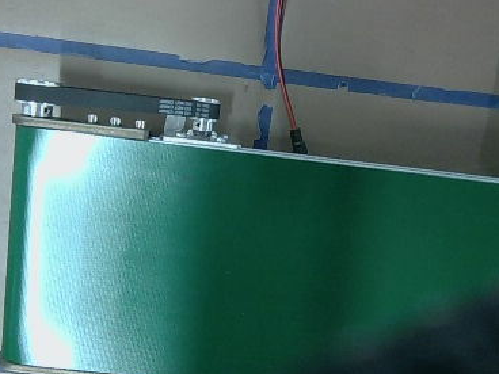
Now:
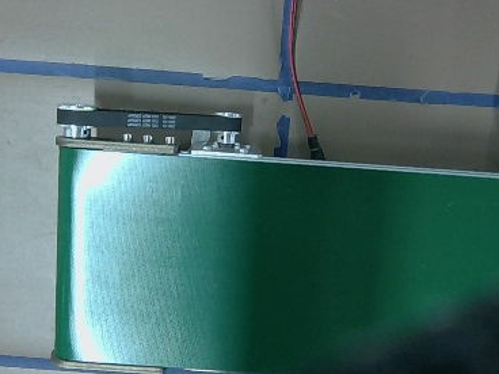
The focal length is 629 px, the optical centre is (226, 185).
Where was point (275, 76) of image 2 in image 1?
[259, 62]
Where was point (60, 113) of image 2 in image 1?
[19, 87]
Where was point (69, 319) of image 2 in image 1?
[19, 317]
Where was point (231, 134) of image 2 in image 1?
[207, 122]
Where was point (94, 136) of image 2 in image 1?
[55, 115]
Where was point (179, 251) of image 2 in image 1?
[145, 247]
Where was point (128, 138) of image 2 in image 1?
[93, 120]
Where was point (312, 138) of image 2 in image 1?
[295, 131]
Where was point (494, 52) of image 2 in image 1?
[492, 48]
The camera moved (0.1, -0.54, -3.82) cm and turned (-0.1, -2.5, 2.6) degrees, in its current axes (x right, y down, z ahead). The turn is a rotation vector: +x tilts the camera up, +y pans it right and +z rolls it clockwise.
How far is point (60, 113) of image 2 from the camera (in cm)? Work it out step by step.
Match in image 1: (19, 87)
Lens distortion: small
With the camera's turn undone = (19, 87) rotated by (0.1, 2.5, -2.6) degrees = (45, 96)
Disparity in y = 96 - 113 = -17 px
Pixels from centre = 96 - 185 = -89 px
Depth = (focal length * move down - pixels from centre * move ahead) / disparity = (629 * (-0.54) - (-89) * (-3.82)) / (-17) = (-339.66 - 339.98) / (-17) = -679.64 / (-17) = 40.0 cm
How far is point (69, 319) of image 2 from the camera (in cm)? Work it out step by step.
Match in image 1: (19, 317)
Lens distortion: small
With the camera's turn undone = (19, 317) rotated by (0.1, 2.5, -2.6) degrees = (55, 323)
Disparity in x = 55 - 69 = -14 px
Pixels from centre = 55 - 226 = -171 px
Depth = (focal length * move right - pixels from centre * move ahead) / disparity = (629 * 0.1 - (-171) * (-3.82)) / (-14) = (62.9 - 653.22) / (-14) = -590.32 / (-14) = 42.2 cm
